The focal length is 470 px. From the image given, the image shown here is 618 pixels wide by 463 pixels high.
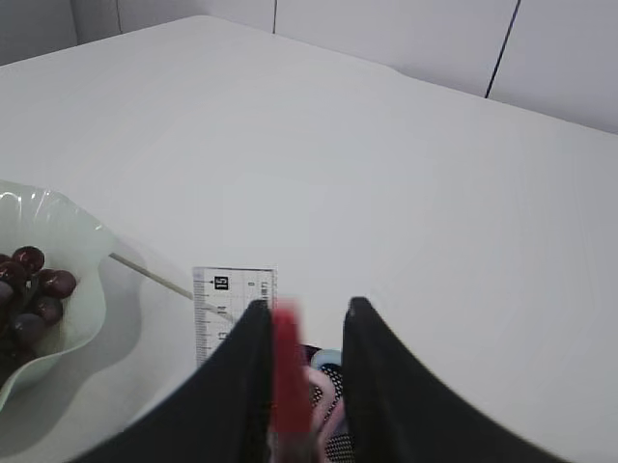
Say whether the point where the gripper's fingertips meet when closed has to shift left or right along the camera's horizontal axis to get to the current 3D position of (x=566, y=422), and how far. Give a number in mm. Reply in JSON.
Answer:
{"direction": "right", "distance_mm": 160}

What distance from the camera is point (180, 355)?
1.015ft

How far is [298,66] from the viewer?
0.768 m

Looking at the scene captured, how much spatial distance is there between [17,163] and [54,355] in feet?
1.009

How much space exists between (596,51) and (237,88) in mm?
496

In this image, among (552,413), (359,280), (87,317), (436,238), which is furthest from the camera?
(436,238)

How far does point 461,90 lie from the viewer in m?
0.767

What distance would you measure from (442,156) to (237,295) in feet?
1.470

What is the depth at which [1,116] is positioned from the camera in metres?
0.541

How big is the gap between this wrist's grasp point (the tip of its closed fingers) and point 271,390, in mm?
21

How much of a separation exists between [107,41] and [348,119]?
0.433m

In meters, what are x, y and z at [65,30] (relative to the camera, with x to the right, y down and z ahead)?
(-0.577, -0.430, 1.121)

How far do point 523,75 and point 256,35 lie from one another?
18.37 inches

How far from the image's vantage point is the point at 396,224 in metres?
0.450

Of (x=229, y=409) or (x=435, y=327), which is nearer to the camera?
(x=229, y=409)

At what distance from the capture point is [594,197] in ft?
1.725

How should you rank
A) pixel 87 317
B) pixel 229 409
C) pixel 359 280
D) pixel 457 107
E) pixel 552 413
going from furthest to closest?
1. pixel 457 107
2. pixel 359 280
3. pixel 552 413
4. pixel 87 317
5. pixel 229 409

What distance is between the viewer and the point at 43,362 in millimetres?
236

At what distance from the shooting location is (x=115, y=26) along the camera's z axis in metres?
1.089

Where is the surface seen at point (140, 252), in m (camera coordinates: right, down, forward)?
(-0.138, 0.031, 0.384)

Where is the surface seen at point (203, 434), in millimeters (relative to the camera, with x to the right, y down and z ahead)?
(-15, 30, 65)

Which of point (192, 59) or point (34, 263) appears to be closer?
point (34, 263)

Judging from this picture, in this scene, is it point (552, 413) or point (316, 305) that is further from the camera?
point (316, 305)

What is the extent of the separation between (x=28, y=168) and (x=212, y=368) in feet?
1.520

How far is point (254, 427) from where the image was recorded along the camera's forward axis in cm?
8.3

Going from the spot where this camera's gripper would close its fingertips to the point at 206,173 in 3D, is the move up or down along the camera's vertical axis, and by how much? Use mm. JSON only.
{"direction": "up", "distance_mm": 67}

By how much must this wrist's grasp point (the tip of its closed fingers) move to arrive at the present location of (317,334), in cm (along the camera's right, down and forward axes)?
(0.5, 6.0, 21.3)
